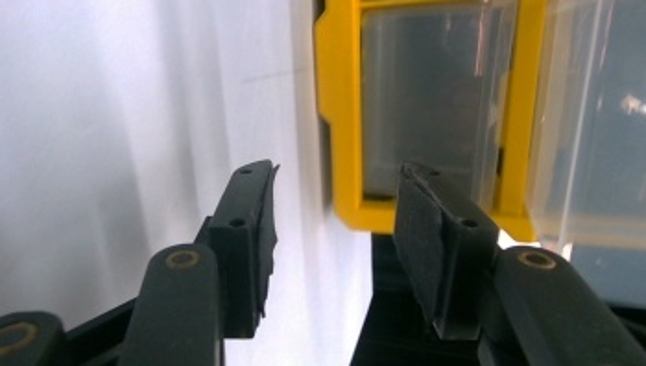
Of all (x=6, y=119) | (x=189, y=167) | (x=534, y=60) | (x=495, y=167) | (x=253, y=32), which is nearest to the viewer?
(x=6, y=119)

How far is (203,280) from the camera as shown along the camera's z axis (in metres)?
0.064

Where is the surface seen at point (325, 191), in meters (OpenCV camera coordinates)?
(0.002, 0.006, 0.274)

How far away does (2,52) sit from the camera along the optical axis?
67 millimetres

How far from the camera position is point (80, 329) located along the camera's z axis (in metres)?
0.059

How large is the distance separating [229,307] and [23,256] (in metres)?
0.040

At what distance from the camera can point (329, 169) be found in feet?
0.924

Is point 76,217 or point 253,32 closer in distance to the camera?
point 76,217

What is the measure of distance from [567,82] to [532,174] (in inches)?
2.08

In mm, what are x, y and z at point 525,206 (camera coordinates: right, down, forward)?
(116, 13, 236)

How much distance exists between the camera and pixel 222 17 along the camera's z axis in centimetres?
13.5

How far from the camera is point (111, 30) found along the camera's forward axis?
0.294 ft

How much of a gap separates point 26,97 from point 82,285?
1.62 inches

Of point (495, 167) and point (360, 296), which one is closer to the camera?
point (495, 167)

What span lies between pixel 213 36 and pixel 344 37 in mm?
113

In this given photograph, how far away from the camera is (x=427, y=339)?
47.18 inches

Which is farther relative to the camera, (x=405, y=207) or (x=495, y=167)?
(x=495, y=167)

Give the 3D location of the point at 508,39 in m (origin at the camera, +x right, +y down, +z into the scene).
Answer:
(0.097, -0.075, 0.214)

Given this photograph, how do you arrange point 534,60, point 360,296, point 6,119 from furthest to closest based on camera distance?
point 360,296 → point 534,60 → point 6,119

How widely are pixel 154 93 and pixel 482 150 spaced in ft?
0.614

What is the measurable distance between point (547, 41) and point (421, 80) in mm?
64

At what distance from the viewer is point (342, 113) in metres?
0.241

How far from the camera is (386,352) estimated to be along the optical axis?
3.913 ft
